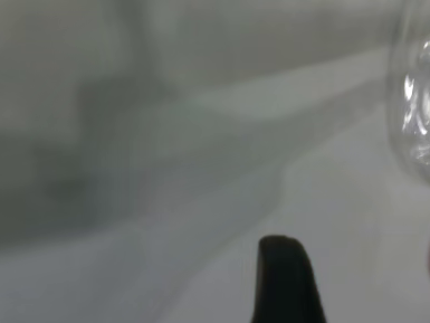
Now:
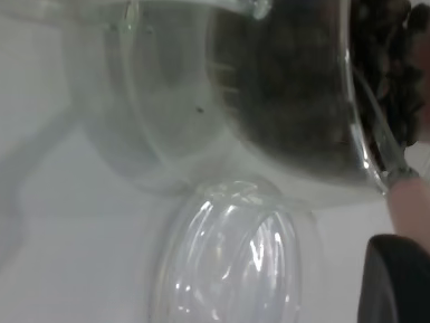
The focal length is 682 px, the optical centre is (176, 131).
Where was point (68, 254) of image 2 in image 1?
out of view
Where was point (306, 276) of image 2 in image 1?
out of view
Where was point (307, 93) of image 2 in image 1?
out of view
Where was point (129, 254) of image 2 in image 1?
out of view
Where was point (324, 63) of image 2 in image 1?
out of view
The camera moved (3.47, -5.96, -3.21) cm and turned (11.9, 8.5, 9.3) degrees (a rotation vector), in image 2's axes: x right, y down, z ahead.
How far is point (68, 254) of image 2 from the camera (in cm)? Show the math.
In image 1: out of view, so can't triangulate
Depth by eye ~ 20.2 cm
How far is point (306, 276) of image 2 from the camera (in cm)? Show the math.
In image 1: out of view, so can't triangulate
Depth by eye ~ 31.6 cm
